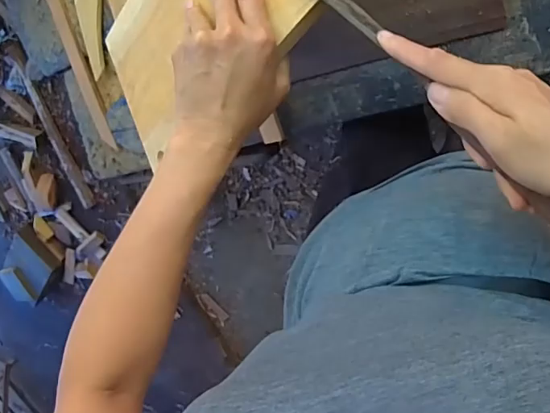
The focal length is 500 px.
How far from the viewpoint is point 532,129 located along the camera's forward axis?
0.236 m

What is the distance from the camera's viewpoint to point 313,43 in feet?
1.991

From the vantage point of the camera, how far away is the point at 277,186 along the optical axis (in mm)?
1569

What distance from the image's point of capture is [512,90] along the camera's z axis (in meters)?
0.248

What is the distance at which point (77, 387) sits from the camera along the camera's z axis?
0.994 ft

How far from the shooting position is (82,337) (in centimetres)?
32.4

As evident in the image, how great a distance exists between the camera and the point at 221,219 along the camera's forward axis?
1.680 m

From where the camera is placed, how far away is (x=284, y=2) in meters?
0.355
